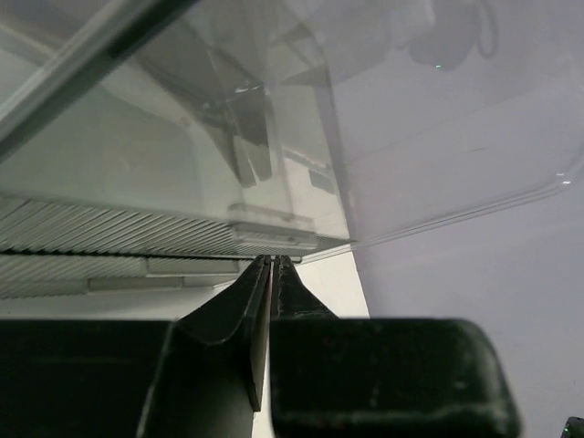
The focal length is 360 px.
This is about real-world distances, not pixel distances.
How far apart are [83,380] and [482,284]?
2.384 feet

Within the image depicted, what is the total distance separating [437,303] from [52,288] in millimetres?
641

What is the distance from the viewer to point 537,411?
594 millimetres

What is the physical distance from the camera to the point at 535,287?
0.603 m

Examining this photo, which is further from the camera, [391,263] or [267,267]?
[391,263]

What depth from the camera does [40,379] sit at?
0.102ft

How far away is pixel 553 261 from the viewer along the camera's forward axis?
592 mm

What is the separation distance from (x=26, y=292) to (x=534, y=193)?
70.9 centimetres

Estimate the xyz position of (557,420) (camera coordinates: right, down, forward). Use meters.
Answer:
(0.445, 0.322, 0.579)

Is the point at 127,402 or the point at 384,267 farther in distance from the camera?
the point at 384,267

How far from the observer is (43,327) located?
0.034 m

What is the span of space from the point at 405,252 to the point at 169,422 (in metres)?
0.731

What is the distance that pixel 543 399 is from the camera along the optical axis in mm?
590

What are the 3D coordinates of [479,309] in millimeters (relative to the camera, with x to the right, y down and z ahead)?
(353, 159, 646)

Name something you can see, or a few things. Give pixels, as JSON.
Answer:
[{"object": "drawer handle", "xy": [274, 239]}]

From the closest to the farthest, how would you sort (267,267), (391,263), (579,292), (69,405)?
(69,405)
(267,267)
(579,292)
(391,263)

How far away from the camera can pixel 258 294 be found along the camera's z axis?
3.91 inches

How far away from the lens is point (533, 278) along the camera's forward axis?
60.6 centimetres
